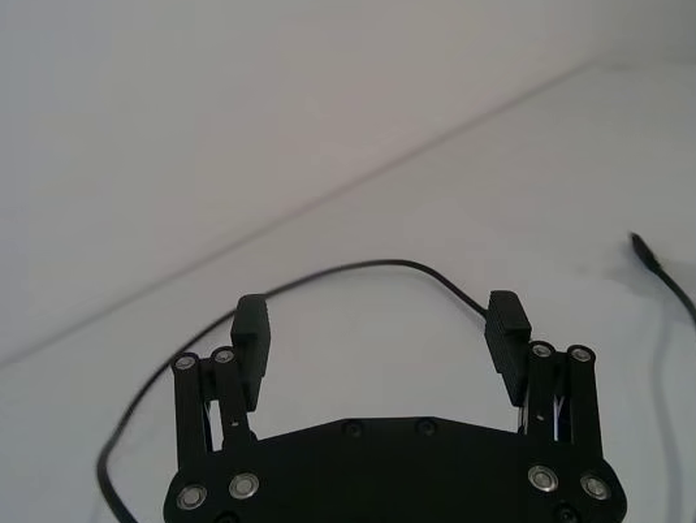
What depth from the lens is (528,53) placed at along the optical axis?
2.193 ft

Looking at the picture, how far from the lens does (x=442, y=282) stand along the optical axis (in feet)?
1.307

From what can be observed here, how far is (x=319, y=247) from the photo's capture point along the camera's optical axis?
1.535ft

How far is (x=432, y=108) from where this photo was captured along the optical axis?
592 millimetres

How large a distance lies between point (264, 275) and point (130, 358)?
12.5 cm

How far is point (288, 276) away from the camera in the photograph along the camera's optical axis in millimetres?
440

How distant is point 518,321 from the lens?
15.4cm

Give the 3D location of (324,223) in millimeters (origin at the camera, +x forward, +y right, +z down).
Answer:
(503, -23, -38)

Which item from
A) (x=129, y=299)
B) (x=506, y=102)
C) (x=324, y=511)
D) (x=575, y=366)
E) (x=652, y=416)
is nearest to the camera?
(x=324, y=511)

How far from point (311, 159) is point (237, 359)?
384 mm

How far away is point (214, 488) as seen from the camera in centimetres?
10.0

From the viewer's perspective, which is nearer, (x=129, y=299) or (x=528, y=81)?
(x=129, y=299)

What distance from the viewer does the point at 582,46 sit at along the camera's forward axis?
0.740 meters

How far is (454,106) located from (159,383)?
45.4 centimetres

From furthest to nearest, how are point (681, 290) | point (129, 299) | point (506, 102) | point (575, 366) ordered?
1. point (506, 102)
2. point (129, 299)
3. point (681, 290)
4. point (575, 366)

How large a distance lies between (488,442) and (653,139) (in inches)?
22.54

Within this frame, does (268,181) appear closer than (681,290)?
No

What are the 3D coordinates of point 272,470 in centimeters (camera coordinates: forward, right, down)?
(10.3, -1.5, 4.2)

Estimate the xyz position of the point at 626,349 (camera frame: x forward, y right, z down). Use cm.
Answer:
(30.9, 17.1, 5.4)

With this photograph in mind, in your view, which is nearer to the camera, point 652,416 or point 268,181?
point 652,416

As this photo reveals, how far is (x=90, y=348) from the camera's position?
1.342ft

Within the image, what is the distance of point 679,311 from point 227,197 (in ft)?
1.204

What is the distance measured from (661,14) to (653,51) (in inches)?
2.32
